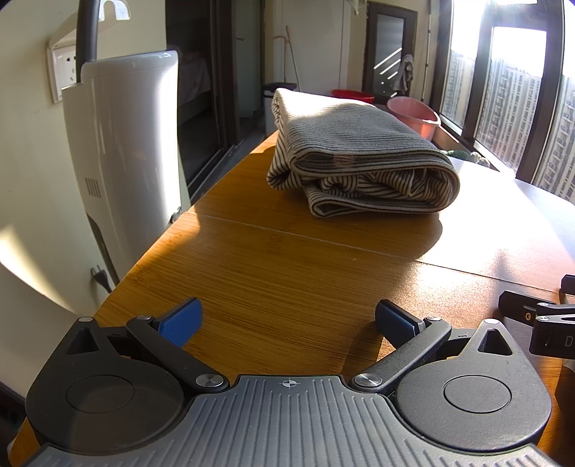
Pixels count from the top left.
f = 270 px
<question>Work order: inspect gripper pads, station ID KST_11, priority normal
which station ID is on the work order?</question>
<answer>KST_11</answer>
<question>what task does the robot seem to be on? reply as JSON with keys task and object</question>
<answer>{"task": "likely folding or handling cloth", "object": "striped cloth"}</answer>
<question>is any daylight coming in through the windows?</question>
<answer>yes</answer>
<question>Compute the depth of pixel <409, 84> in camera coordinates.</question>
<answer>6.1 ft.</answer>
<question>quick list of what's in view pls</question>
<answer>gripper fingers, folded striped cloth, wooden surface, white appliance, reddish bucket, windows</answer>
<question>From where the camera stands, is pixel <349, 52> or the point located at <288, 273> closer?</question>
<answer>The point located at <288, 273>.</answer>
